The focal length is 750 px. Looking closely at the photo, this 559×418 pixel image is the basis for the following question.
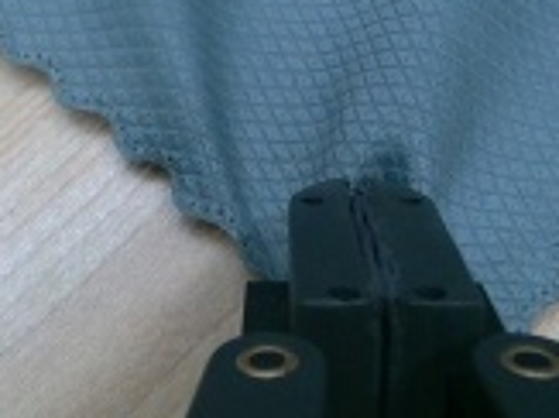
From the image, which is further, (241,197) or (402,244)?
(241,197)

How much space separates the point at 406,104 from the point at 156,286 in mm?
47

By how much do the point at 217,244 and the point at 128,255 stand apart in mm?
14

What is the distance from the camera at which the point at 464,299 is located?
75 mm

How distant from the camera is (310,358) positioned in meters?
0.071

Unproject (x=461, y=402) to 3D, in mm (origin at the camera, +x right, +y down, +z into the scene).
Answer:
(18, 19, 72)

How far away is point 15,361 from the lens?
0.112m

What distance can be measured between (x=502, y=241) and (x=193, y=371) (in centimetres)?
4.8

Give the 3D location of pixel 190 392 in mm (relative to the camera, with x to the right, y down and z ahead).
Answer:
(-13, 27, 110)

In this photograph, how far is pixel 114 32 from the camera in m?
0.128

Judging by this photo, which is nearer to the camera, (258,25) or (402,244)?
(402,244)

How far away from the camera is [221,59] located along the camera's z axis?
0.413 ft

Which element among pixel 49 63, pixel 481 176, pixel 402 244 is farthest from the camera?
pixel 49 63

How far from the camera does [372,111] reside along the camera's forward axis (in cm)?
10.3

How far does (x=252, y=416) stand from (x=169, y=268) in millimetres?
55

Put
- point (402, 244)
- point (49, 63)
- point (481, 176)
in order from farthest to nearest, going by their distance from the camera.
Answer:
1. point (49, 63)
2. point (481, 176)
3. point (402, 244)

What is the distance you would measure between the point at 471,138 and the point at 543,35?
31 millimetres

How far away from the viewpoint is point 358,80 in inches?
4.21

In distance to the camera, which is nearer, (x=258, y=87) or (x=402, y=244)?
(x=402, y=244)

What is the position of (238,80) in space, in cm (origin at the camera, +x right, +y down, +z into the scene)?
(-0.7, -2.2, 12.4)

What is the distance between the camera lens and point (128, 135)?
0.122 metres

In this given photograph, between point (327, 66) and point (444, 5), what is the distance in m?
0.028

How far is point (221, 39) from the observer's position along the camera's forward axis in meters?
0.127
